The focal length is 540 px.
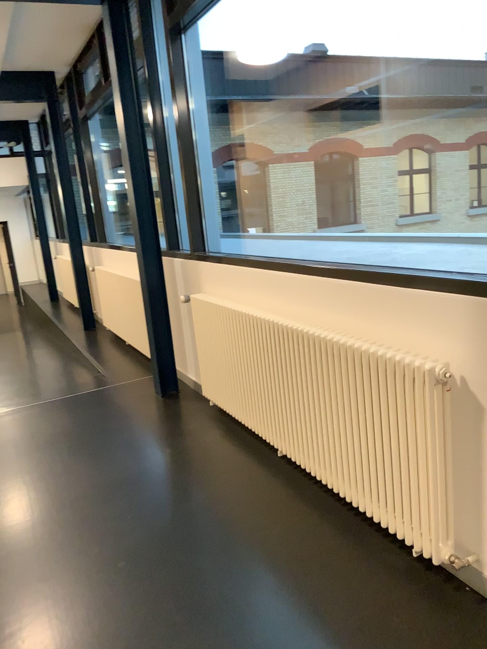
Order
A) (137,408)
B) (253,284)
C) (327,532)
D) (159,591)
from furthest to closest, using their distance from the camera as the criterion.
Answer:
(137,408), (253,284), (327,532), (159,591)

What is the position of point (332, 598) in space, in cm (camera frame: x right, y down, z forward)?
(32, 101, 194)

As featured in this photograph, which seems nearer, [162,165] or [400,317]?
[400,317]

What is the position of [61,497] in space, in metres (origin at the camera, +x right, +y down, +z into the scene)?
(-0.95, 0.94, 2.82)

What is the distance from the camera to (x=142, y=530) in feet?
8.05

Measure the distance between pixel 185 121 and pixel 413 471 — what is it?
2.84m

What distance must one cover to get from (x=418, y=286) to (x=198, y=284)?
7.10 ft

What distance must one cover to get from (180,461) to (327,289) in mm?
1381

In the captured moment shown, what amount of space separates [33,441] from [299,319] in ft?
6.87

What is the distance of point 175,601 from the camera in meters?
2.00

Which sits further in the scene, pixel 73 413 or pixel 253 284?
pixel 73 413

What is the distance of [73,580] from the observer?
216 centimetres

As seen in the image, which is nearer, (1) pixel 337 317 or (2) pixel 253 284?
(1) pixel 337 317

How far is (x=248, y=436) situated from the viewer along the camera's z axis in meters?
3.34

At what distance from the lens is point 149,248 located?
3939 mm

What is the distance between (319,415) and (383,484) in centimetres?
44

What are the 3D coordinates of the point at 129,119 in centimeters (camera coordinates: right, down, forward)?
(-81, -142, 387)

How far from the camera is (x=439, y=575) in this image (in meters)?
2.01

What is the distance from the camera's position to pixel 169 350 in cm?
412

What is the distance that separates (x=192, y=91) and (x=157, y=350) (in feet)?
6.14

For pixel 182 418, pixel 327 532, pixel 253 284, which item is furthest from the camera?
pixel 182 418

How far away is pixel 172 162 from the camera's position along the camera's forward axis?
3908 millimetres

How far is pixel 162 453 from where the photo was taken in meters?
3.20
